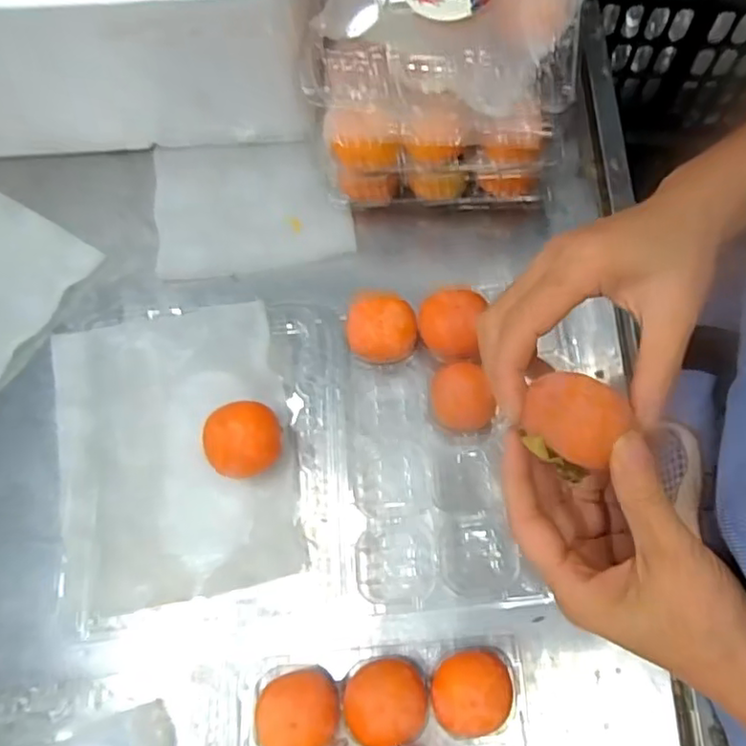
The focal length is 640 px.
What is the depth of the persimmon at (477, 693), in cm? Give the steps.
Edges: (471, 648), (471, 739)
Real size ~ 5.6 cm
Size in the image = 739 - 648 = 91 px
Distance = focal length * real size / size in the image = 640 * 5.6 / 91 = 39.4 cm
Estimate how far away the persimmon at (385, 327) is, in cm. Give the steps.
Edges: (344, 329), (417, 329)
Real size ~ 5.3 cm
Size in the image = 417 - 344 = 73 px
Distance = focal length * real size / size in the image = 640 * 5.3 / 73 = 46.5 cm
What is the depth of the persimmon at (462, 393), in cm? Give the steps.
Edges: (460, 360), (460, 434)
Real size ~ 5.1 cm
Size in the image = 434 - 360 = 74 px
Distance = focal length * real size / size in the image = 640 * 5.1 / 74 = 44.1 cm
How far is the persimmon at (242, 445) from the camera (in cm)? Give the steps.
Edges: (201, 440), (283, 440)
Real size ~ 5.5 cm
Size in the image = 283 - 201 = 82 px
Distance = focal length * real size / size in the image = 640 * 5.5 / 82 = 42.9 cm
